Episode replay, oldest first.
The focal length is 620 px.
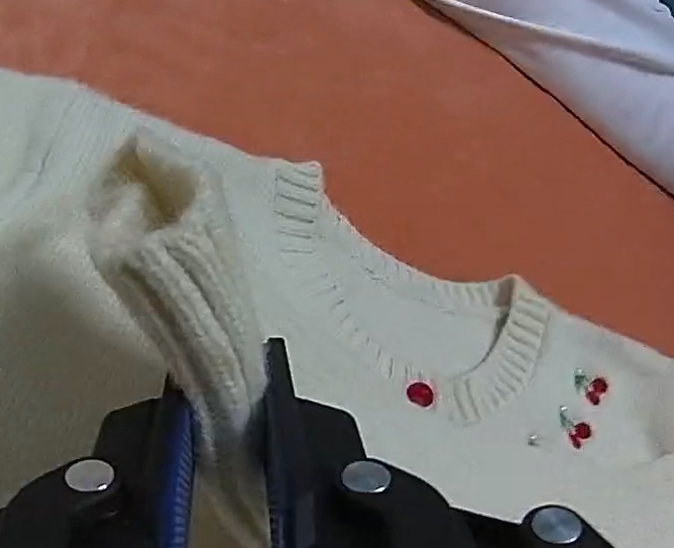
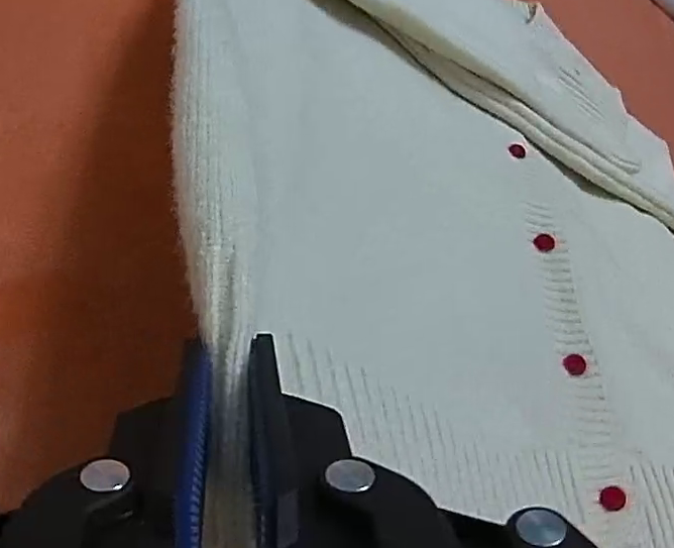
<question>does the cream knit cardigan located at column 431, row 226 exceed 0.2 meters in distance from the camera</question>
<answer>yes</answer>
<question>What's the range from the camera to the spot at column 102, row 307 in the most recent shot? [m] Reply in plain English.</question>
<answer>The picture puts the spot at column 102, row 307 in the most recent shot at a depth of 0.212 meters.</answer>
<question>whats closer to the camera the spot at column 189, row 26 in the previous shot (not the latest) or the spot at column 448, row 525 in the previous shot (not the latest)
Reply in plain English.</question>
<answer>For the spot at column 189, row 26 in the previous shot (not the latest) versus the spot at column 448, row 525 in the previous shot (not the latest), closer to the camera is the spot at column 448, row 525 in the previous shot (not the latest).</answer>
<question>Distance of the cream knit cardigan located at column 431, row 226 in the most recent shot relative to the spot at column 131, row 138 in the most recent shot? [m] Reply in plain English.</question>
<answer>A string stretched from the spot at column 131, row 138 in the most recent shot to the cream knit cardigan located at column 431, row 226 in the most recent shot would measure 0.154 meters.</answer>
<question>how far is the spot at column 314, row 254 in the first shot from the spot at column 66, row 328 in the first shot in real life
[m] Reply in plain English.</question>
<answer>Between the spot at column 66, row 328 in the first shot and the spot at column 314, row 254 in the first shot, the distance is 0.130 meters.</answer>
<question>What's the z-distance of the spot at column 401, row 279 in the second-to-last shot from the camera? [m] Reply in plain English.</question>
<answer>The estimated depth of the spot at column 401, row 279 in the second-to-last shot from the camera is 0.319 meters.</answer>
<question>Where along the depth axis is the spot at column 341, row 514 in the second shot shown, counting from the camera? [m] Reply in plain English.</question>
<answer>In camera coordinates, the spot at column 341, row 514 in the second shot shown has a depth of 0.080 meters.</answer>
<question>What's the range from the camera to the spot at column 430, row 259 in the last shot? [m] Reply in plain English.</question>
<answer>The spot at column 430, row 259 in the last shot sits 0.302 meters from the camera.</answer>
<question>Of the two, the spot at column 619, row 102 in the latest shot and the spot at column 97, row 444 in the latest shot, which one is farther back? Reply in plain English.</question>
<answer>Measured from the camera, the farther of the spot at column 619, row 102 in the latest shot and the spot at column 97, row 444 in the latest shot is the spot at column 619, row 102 in the latest shot.</answer>
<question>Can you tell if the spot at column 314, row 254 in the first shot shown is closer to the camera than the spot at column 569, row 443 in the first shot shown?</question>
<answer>yes</answer>
